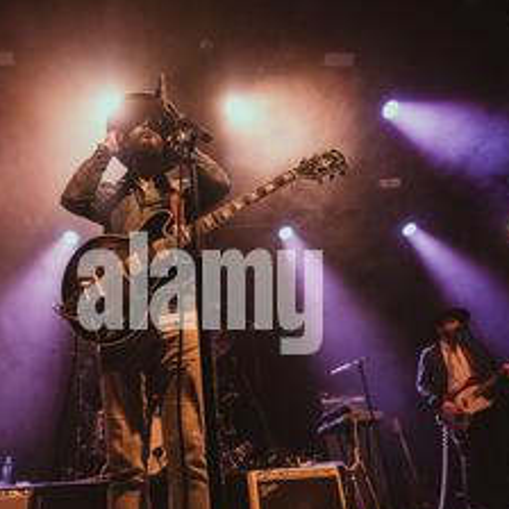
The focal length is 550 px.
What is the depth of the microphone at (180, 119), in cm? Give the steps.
Edges: (158, 76), (209, 144)
True size parallel to the image plane ≈ 32.1 cm
Size in pixels = √((209 - 158)² + (144 - 76)²) = 85 px
Depth = focal length × true size / size in pixels = 550 × 32.1 / 85 = 207.7 cm
